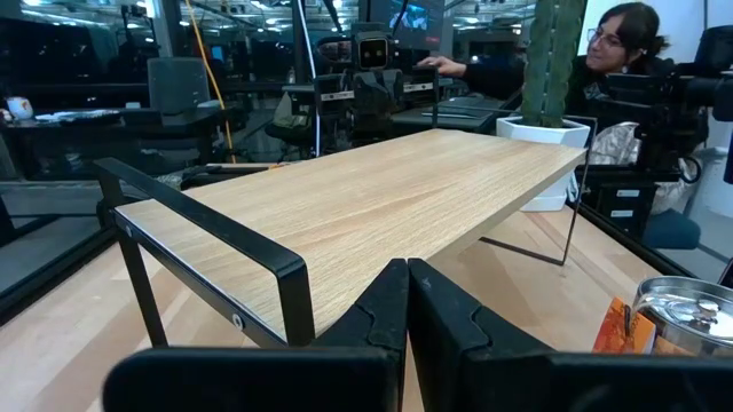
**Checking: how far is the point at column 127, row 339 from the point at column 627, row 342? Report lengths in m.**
0.403

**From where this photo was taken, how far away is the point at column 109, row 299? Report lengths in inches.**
15.2

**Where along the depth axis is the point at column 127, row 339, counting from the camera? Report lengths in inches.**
13.1

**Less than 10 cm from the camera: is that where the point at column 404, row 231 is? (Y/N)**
N

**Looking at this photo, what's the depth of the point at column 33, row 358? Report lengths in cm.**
31.0

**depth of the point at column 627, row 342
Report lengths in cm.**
24.6

